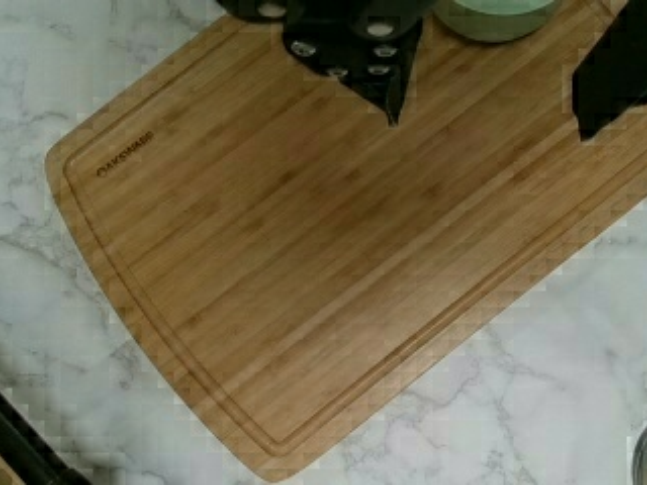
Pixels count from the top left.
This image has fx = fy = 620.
The spot at <411, 100> is how far from the camera (meters)?
around 0.450 m
Would the spot at <53, 378> be more than 0.33 m from the camera in this shot?
yep
Tell me the distance from the viewpoint to the cutting board near <336, 263>. (Unit: meters)
around 0.439 m
Compute the depth of the spot at <322, 352> in camera coordinates. (Unit: meters)
around 0.432 m
How far away does the spot at <546, 263> sit from the point where this was shot (meters)?
around 0.430 m
How much is the distance from the spot at <411, 100> to the cutting board near <336, 263> (meters)?
around 0.131 m
